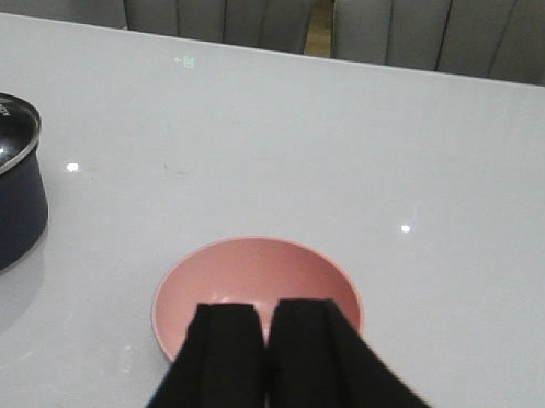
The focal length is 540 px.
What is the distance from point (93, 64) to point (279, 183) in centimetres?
41.7

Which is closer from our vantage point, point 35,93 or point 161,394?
point 161,394

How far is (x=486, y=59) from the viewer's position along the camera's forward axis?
1174mm

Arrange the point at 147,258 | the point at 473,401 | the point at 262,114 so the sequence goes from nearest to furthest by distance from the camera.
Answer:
the point at 473,401 < the point at 147,258 < the point at 262,114

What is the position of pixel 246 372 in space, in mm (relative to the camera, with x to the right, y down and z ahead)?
(-4, 27, 87)

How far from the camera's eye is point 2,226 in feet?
1.374

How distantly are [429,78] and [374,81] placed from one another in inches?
3.45

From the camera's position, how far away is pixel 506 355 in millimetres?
401

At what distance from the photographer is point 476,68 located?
46.91 inches

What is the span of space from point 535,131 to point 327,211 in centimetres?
33.3

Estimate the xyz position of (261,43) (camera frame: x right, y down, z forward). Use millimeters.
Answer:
(-27, -396, 1325)

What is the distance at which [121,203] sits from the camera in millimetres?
527

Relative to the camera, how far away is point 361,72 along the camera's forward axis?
2.714 feet

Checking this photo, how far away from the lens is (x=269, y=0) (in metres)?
1.270

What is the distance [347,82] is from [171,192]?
0.369m

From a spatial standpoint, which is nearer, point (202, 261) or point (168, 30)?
point (202, 261)

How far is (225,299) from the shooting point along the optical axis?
400 millimetres

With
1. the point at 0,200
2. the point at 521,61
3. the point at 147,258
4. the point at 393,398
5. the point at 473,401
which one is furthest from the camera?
the point at 521,61

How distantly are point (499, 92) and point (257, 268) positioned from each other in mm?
547

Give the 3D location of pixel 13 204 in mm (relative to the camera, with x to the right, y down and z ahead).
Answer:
(-204, 0, 421)

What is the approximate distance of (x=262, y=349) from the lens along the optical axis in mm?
95

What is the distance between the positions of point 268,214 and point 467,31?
86.8cm
